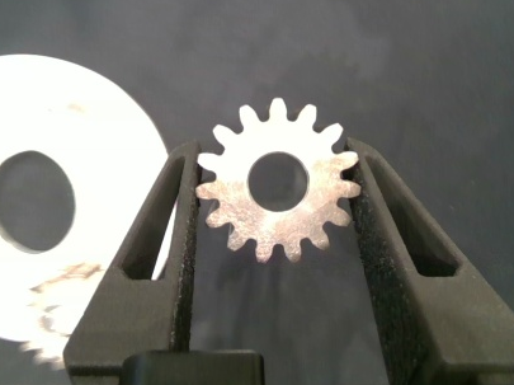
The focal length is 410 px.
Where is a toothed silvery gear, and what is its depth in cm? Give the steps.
Pixel: (279, 135)
Opposite edges: (278, 98), (278, 243)
Apparent size = 243 - 98 = 145 px
True size: about 3.6 cm
Distance = focal length * true size / apparent size = 410 * 3.6 / 145 = 10.2 cm
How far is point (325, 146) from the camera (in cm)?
10.4
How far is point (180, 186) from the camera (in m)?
0.10
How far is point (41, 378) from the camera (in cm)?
21.1
